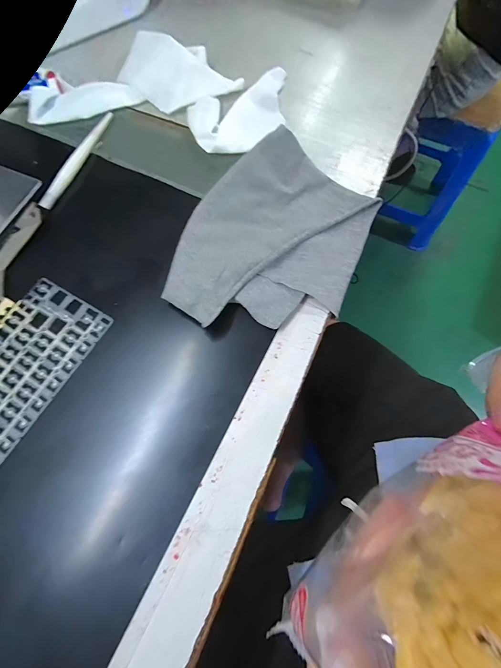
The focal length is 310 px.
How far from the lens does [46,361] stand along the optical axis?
234 mm

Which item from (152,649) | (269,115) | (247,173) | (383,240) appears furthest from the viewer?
(383,240)

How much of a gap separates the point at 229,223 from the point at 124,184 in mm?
120

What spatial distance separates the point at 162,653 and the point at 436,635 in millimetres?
159

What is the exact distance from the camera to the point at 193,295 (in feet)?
0.75

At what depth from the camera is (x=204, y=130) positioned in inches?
11.90

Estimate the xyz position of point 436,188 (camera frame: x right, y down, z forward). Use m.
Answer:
(0.864, -0.676, 1.415)

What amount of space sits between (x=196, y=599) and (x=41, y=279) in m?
0.26

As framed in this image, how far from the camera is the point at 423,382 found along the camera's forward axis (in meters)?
0.54

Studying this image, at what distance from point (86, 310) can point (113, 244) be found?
0.221 feet

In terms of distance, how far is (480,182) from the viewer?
54.50 inches

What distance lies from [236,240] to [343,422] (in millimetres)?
469

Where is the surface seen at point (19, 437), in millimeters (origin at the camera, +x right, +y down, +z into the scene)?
(-165, 74, 218)

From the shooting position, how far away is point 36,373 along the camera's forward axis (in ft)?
0.76

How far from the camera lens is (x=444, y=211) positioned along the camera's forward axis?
1.12 meters

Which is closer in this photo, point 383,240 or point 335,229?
point 335,229

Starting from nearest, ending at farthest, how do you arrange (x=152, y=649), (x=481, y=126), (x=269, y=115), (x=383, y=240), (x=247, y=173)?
(x=152, y=649) < (x=247, y=173) < (x=269, y=115) < (x=481, y=126) < (x=383, y=240)

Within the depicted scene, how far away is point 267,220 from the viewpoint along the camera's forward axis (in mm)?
264

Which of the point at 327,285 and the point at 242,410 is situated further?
the point at 327,285

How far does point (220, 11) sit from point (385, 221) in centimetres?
101.4

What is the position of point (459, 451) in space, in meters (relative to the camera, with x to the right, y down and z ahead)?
(0.085, 0.048, 0.124)

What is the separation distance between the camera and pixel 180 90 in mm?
315

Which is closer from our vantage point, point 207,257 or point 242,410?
point 242,410
